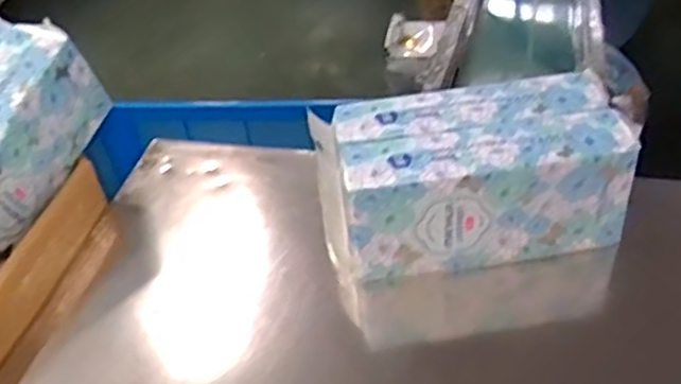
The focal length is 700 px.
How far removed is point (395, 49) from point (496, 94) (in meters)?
0.495

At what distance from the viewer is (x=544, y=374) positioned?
0.993 metres

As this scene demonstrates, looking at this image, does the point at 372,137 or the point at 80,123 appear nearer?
the point at 372,137

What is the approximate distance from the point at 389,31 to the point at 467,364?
0.692 meters

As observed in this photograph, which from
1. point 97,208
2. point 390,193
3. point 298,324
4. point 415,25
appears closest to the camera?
point 390,193

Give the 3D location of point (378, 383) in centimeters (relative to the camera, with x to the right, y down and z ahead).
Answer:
(5.1, 25.9, 94.9)

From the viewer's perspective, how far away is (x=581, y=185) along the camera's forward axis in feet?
2.782

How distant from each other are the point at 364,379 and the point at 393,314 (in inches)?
3.74

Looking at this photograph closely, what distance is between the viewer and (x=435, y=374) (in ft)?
3.229

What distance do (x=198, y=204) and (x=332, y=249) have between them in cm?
23.5

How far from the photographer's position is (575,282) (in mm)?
951

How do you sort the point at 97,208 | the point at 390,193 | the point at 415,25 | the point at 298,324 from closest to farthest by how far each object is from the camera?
the point at 390,193
the point at 298,324
the point at 97,208
the point at 415,25

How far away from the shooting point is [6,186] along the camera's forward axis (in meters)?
0.917

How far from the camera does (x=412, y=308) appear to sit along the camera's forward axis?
0.956m

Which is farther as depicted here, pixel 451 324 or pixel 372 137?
pixel 451 324

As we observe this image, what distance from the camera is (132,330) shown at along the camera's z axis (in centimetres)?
96.6

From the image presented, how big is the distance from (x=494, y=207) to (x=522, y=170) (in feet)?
0.212

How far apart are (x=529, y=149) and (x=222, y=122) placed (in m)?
1.139

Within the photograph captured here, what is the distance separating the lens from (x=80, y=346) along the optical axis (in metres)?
0.952

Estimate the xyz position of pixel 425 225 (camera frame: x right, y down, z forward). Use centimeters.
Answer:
(10.5, 4.1, 86.0)

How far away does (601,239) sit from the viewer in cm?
91.6

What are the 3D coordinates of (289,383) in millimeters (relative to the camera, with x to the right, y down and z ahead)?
(-66, 244, 897)
